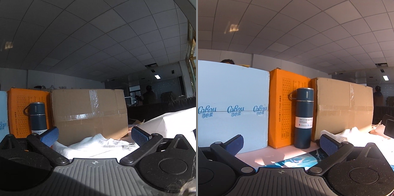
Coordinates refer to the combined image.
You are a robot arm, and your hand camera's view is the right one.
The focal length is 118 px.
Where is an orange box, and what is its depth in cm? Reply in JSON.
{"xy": [283, 108], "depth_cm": 42.3}
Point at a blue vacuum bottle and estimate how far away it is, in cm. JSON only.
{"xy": [303, 118], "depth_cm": 40.8}
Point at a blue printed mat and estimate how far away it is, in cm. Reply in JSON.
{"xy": [297, 162], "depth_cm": 30.4}
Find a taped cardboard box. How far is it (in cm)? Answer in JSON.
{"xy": [344, 108], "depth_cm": 50.2}
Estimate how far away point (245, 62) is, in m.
3.909
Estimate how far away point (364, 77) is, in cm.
501.3
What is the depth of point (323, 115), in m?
0.475
